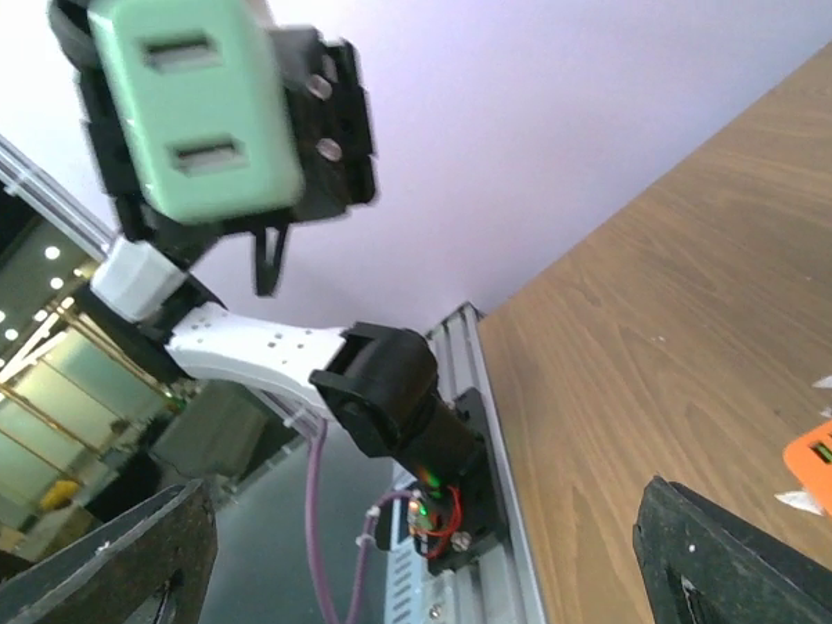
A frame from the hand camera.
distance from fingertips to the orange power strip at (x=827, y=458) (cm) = 22
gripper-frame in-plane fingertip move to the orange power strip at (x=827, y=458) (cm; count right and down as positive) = 17, 8
